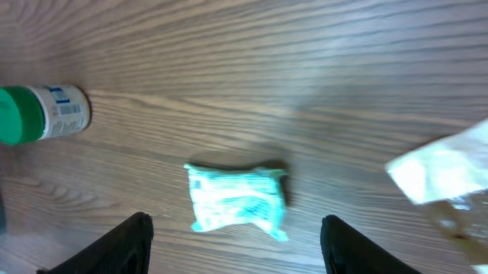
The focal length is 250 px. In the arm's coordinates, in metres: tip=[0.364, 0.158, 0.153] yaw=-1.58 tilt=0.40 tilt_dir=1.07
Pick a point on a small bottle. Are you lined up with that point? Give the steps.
Small bottle: at (44, 110)
Going straight down, the gripper lands at: (299, 134)
Error right in the picture ≈ -0.281 m
Error up in the picture ≈ 0.014 m
Picture right, in the arm's axes = (cos(yaw), sin(yaw)) = (cos(-1.58), sin(-1.58)) = (-0.009, -1.000)
Picture up, in the arm's axes = (-sin(yaw), cos(yaw)) = (1.000, -0.009)
Move = error right × picture right + error up × picture up = -0.281 × (-0.009, -1.000) + 0.014 × (1.000, -0.009) = (0.017, 0.281) m
Target = tip + move = (0.364, 0.158) + (0.017, 0.281) = (0.381, 0.439) m
Distance to move = √(0.017² + 0.281²) = 0.282 m
Lined up (within 0.02 m)? 0.282 ≥ 0.02, so no
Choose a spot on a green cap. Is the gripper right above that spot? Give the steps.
Green cap: at (20, 109)
Going straight down, the gripper lands at: (299, 134)
Error right in the picture ≈ -0.284 m
Error up in the picture ≈ 0.018 m
Picture right, in the arm's axes = (cos(yaw), sin(yaw)) = (cos(-1.58), sin(-1.58)) = (-0.009, -1.000)
Picture up, in the arm's axes = (-sin(yaw), cos(yaw)) = (1.000, -0.009)
Move = error right × picture right + error up × picture up = -0.284 × (-0.009, -1.000) + 0.018 × (1.000, -0.009) = (0.021, 0.284) m
Target = tip + move = (0.364, 0.158) + (0.021, 0.284) = (0.385, 0.442) m
Distance to move = √(0.021² + 0.284²) = 0.285 m
Lined up (within 0.02 m)? 0.285 ≥ 0.02, so no
